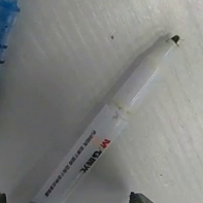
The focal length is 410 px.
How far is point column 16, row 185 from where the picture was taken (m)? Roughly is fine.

0.15 m

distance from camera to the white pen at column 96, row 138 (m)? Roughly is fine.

0.14 m

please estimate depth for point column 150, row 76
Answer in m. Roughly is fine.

0.14 m

